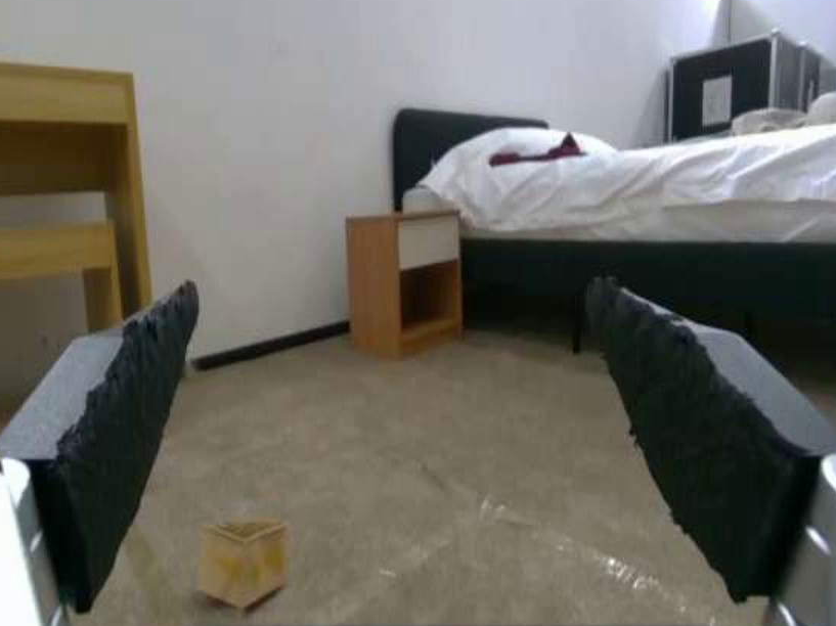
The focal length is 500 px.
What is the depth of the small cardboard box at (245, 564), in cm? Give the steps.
Actual span ~ 14.8 cm
Edge pixels: (199, 564), (288, 564)
Span in pixels = 288 - 199 = 89 px
Distance from the camera = focal length * actual span / span in pixels = 500 * 14.8 / 89 = 83.1 cm
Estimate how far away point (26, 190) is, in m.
1.578
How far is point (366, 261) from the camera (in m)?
2.111
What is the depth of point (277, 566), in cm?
83.9
